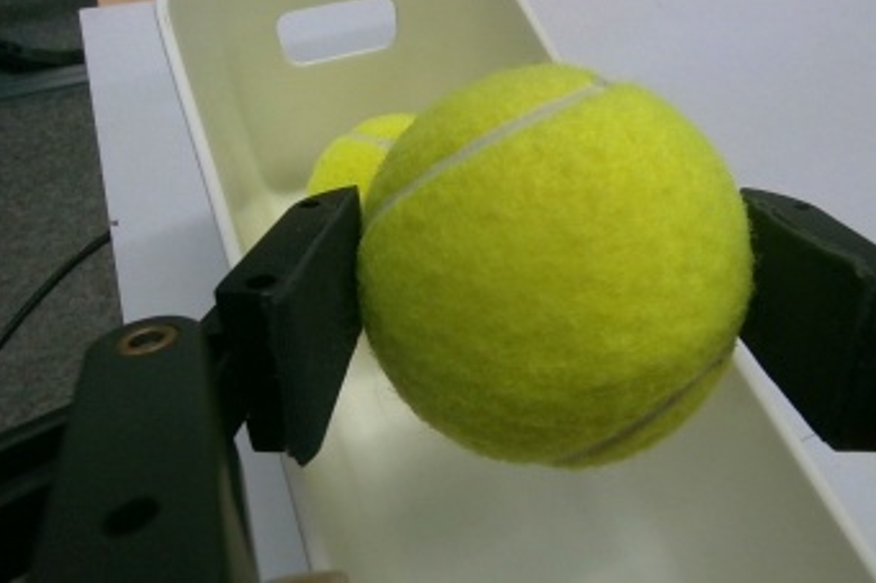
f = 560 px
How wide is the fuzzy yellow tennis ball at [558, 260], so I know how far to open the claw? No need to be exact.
65 millimeters

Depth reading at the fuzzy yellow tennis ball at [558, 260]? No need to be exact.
78 millimeters

